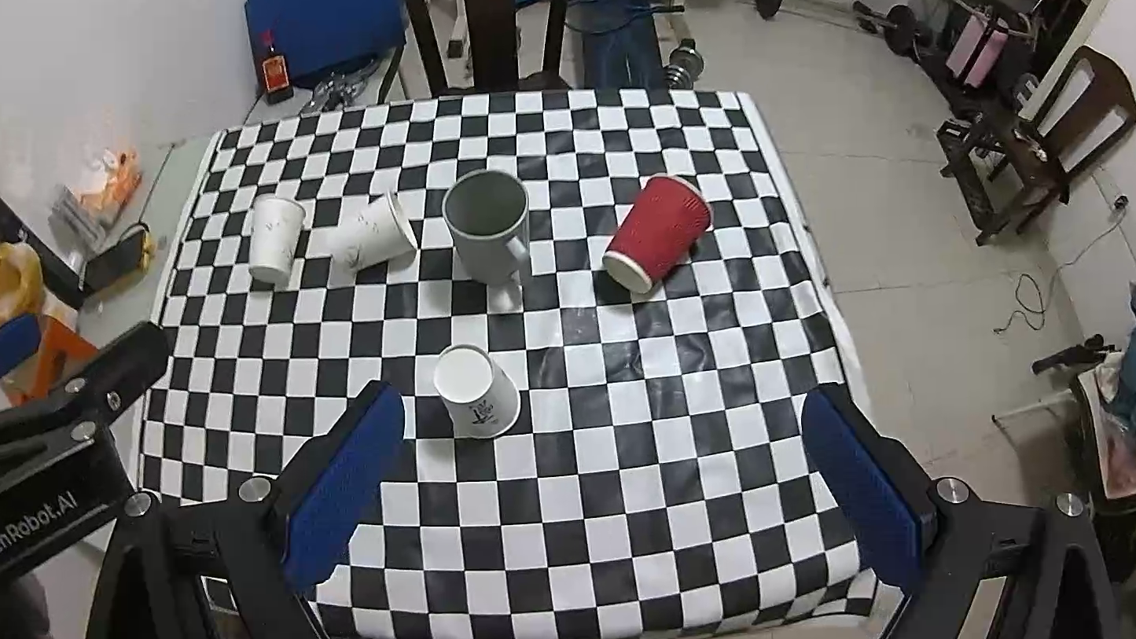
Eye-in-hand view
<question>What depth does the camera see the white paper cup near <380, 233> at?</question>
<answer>48.7 centimeters</answer>
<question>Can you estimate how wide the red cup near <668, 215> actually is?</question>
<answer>7.7 centimeters</answer>
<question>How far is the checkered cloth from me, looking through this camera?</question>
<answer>41.9 centimeters</answer>
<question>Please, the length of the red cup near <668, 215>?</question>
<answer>13.1 centimeters</answer>
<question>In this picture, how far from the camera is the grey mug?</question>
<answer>50.4 centimeters</answer>
